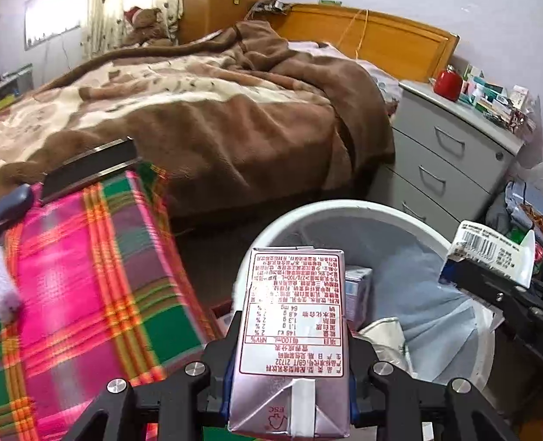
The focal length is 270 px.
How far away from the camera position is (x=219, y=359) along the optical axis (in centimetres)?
8.0

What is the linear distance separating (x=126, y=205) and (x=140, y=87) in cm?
68.4

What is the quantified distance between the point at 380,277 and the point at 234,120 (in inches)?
18.44

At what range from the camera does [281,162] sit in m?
0.631

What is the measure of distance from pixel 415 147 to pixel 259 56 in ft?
2.171

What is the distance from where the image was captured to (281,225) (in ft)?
0.803

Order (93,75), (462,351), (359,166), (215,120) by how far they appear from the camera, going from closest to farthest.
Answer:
(462,351)
(215,120)
(359,166)
(93,75)

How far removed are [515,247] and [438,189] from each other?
66.8cm

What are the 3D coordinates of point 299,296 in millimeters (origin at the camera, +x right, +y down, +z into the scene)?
(10, 26, 89)

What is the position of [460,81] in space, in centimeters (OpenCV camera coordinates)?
(51.2, -41.2, 53.4)

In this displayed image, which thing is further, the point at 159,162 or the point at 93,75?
the point at 93,75

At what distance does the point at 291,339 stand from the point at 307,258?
0.106 ft

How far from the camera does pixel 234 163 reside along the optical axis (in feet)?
1.877

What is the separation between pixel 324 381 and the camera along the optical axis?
69 millimetres

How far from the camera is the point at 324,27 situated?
3.924ft

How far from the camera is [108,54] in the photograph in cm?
102.8

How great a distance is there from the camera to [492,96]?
55.9cm

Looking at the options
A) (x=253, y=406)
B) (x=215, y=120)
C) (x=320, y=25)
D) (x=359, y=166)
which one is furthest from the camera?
(x=320, y=25)

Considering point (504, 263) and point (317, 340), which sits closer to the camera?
point (317, 340)

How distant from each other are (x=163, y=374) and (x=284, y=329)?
0.390 ft

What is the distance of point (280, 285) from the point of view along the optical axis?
0.093 m

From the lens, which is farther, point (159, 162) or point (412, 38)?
point (412, 38)

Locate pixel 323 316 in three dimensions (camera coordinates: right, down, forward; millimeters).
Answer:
(17, 32, 84)
